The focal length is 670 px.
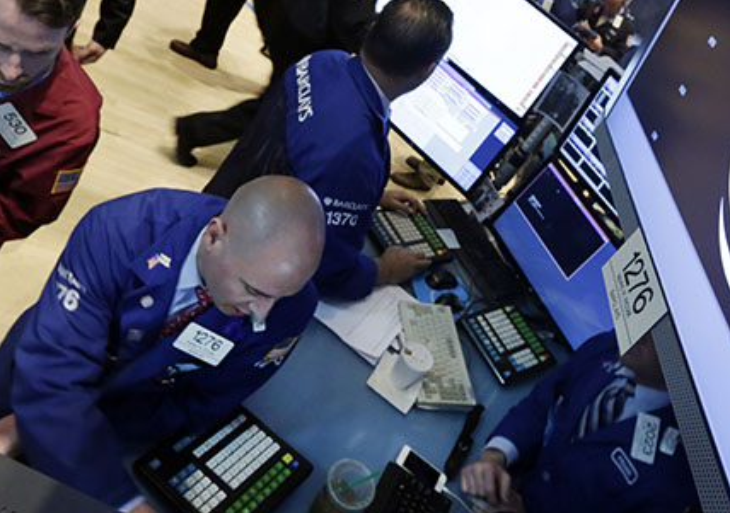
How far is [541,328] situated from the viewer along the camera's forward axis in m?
2.22

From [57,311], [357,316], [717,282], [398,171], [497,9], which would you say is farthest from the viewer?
[398,171]

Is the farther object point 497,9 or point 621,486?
point 497,9

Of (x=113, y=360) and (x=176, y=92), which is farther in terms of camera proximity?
(x=176, y=92)

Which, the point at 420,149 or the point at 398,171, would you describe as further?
the point at 398,171

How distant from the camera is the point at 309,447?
5.46 ft

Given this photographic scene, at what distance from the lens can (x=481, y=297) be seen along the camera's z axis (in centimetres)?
226

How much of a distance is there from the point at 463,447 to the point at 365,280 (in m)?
0.53

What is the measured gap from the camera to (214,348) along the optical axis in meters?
1.39

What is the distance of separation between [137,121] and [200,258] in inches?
103

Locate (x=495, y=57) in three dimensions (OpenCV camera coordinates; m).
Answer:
(0.48, -0.73, 2.37)

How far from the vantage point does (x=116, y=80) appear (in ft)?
12.9

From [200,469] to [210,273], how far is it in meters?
0.42

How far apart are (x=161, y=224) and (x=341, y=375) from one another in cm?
65

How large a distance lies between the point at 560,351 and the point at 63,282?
1455 mm

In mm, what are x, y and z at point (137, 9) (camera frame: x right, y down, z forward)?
(-1516, -1674, 4549)

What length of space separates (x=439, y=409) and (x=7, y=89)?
131 centimetres

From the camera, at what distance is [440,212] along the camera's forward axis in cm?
254

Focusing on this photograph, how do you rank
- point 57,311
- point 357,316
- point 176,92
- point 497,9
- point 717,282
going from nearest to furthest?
point 717,282
point 57,311
point 357,316
point 497,9
point 176,92

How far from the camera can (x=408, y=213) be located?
7.97 feet

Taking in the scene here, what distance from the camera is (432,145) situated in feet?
8.69

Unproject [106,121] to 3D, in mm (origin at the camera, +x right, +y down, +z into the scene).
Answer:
(-1338, -721, 3635)

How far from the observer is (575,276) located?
2.01m
